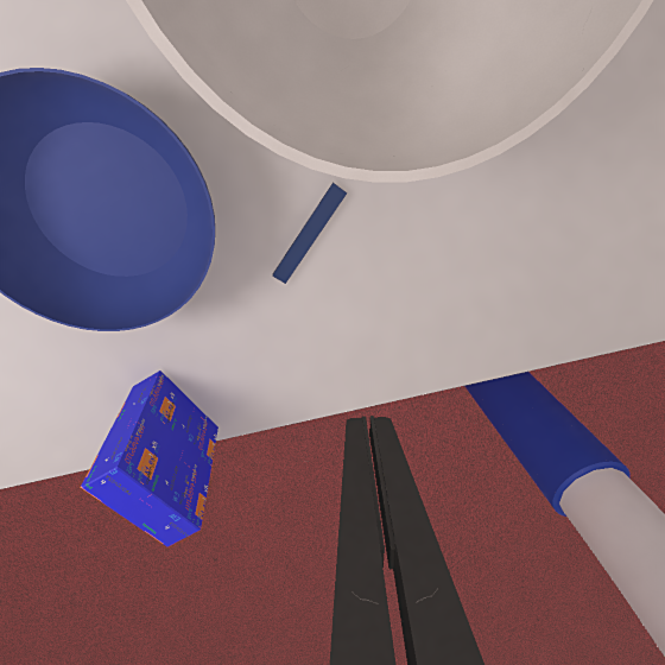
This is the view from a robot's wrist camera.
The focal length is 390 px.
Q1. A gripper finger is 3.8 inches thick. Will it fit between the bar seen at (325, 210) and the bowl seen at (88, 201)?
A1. No.

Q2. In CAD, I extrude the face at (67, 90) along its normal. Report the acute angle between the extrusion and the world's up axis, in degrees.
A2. 59°.

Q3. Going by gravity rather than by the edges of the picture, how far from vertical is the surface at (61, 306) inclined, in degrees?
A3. 17°.

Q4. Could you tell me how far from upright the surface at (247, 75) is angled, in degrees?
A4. 28°.

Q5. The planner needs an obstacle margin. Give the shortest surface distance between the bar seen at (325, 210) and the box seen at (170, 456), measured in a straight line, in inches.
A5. 4.7 inches.

